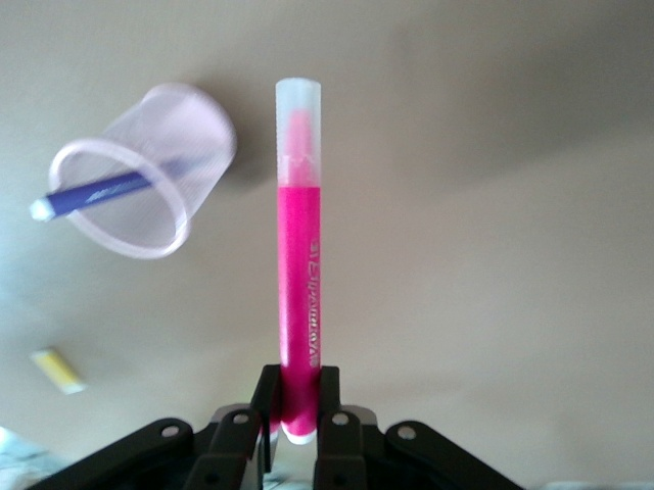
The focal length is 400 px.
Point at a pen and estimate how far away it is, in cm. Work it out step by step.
Pixel: (301, 255)
Edge pixels: (295, 443), (300, 79)
Size in pixels = √((300 - 295)² + (443 - 79)²) = 364 px
True size ≈ 13.0 cm
Distance = focal length × true size / size in pixels = 400 × 13.0 / 364 = 14.3 cm
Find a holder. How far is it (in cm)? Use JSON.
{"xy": [142, 168], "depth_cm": 22.4}
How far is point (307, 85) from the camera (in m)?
0.129
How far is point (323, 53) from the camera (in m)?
0.258
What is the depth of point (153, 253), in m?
0.272
